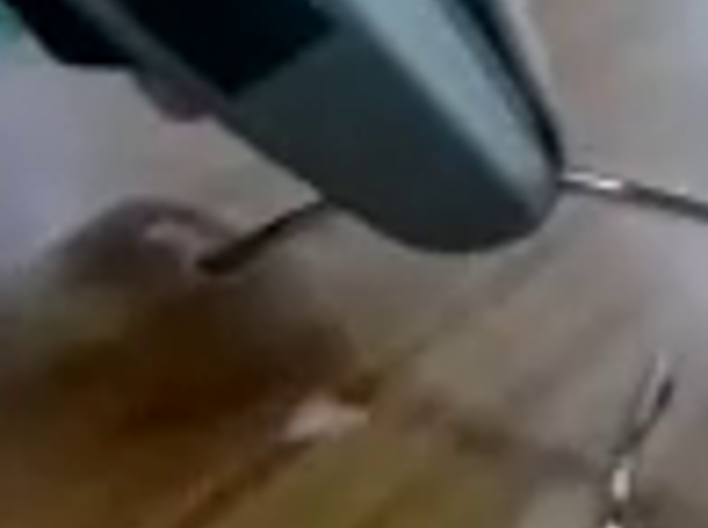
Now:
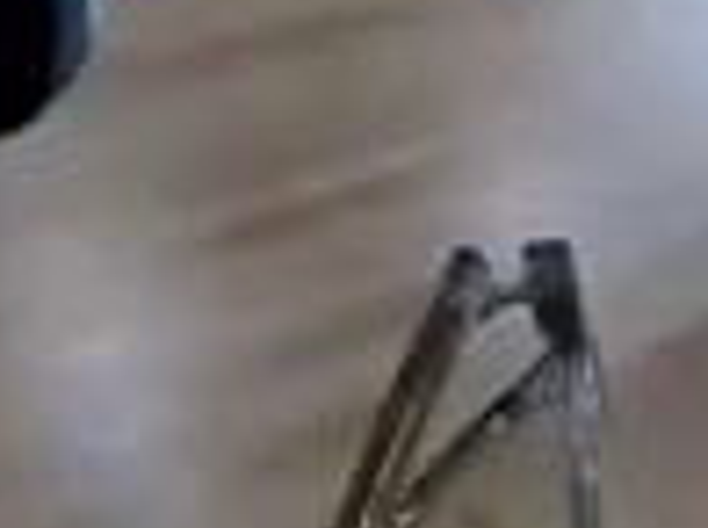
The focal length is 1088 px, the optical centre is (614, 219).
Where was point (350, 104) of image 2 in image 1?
hidden
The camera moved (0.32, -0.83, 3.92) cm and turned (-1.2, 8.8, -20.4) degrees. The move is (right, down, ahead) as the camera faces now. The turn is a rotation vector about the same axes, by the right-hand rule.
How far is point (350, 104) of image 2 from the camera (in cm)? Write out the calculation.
Same point in image 1: hidden, so can't triangulate
Depth by eye ≈ 19.5 cm
